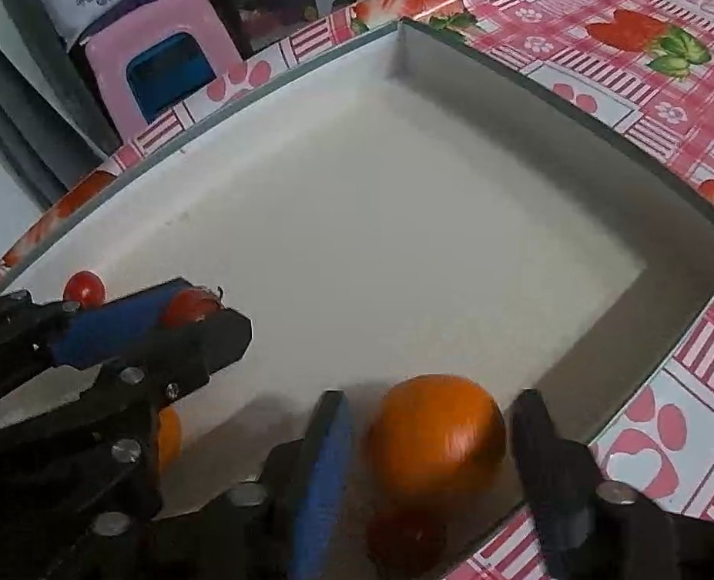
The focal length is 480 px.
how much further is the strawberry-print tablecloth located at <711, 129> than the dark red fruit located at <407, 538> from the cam ~7.8 cm
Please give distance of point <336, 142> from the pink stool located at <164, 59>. ~85.9 cm
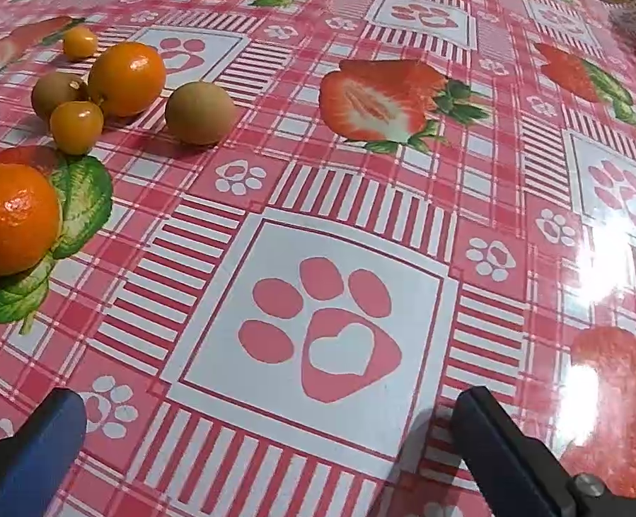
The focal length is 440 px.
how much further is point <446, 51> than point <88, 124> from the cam ~8.2 cm
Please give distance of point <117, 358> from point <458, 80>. ~21.1 cm
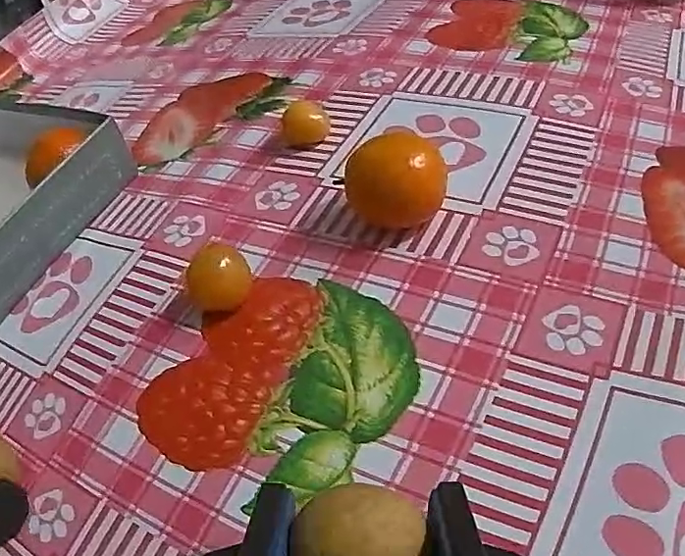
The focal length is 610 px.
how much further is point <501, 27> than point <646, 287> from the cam ~13.3 cm
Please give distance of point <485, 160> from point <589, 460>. ~13.1 cm
